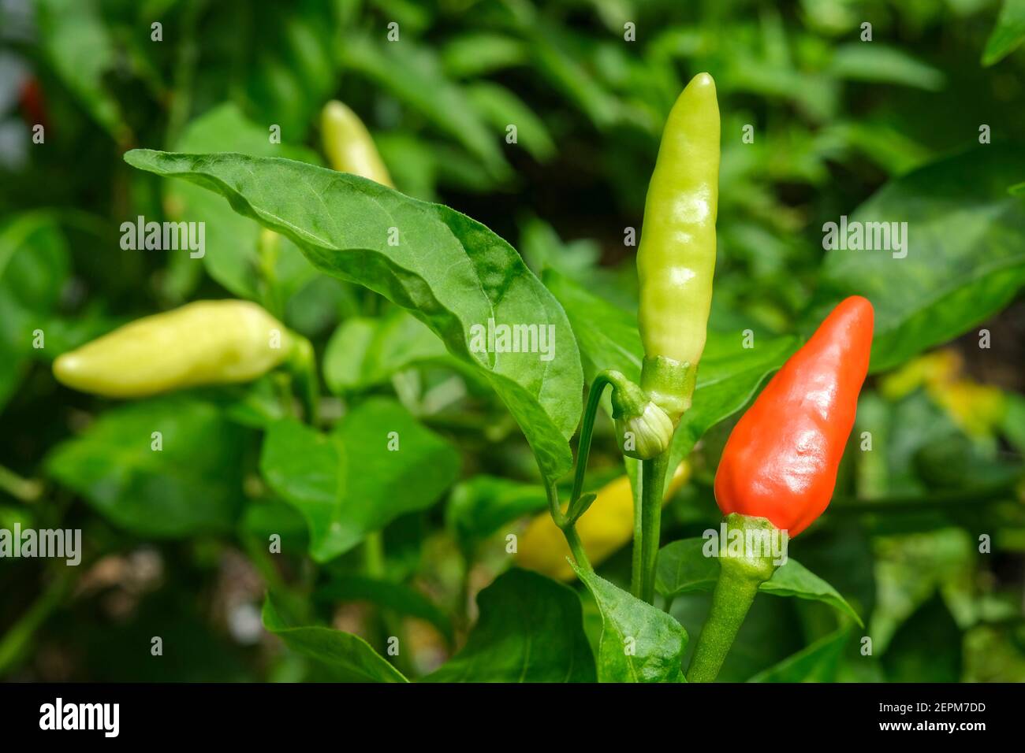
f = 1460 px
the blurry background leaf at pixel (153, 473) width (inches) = 0.9
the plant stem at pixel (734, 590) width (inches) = 0.2
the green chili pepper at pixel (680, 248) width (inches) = 0.3
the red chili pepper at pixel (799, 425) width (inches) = 0.4
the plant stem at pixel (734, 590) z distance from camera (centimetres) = 16.5
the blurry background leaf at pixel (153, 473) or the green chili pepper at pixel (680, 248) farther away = blurry background leaf
